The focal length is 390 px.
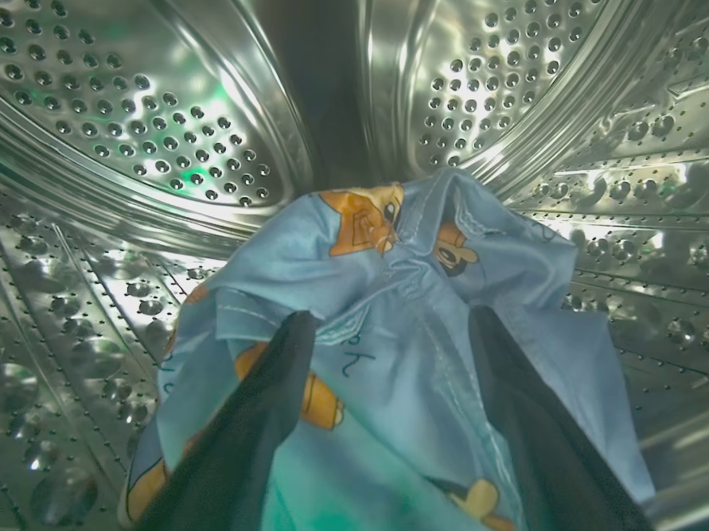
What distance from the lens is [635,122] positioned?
245 mm

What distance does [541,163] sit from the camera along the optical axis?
30.1 centimetres

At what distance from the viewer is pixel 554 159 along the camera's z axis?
0.967 feet

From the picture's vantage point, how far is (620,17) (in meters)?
0.232

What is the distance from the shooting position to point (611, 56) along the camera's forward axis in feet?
0.810

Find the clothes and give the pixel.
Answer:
[403,292]

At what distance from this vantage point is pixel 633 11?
22.7cm
